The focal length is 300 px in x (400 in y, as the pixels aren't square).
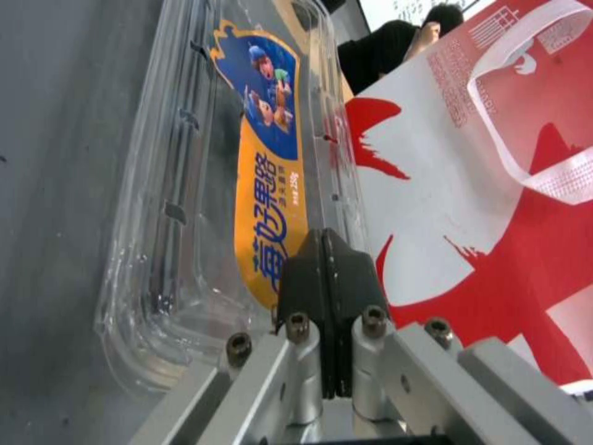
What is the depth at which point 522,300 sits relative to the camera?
230 millimetres

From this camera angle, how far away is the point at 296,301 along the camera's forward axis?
107mm

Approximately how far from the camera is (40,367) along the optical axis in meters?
0.081

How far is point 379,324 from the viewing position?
94 millimetres

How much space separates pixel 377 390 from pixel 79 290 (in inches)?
3.83

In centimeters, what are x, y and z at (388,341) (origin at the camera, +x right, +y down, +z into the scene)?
(2.7, 2.5, 8.8)

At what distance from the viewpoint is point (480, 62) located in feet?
0.806

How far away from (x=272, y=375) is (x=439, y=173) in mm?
260

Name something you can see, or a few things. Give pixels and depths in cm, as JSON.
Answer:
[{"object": "red-and-white bag", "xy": [495, 216], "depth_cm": 25.1}]

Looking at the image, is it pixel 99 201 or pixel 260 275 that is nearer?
pixel 99 201

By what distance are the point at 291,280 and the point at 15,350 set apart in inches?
3.20

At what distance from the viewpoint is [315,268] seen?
4.70 inches

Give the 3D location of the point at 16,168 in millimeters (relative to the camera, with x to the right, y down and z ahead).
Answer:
(-84, -13, 90)

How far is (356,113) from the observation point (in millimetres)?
371

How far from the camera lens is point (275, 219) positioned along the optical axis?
0.148 m

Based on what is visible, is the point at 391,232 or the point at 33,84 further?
the point at 391,232

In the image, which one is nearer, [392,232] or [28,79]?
[28,79]

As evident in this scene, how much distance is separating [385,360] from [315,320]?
0.024m
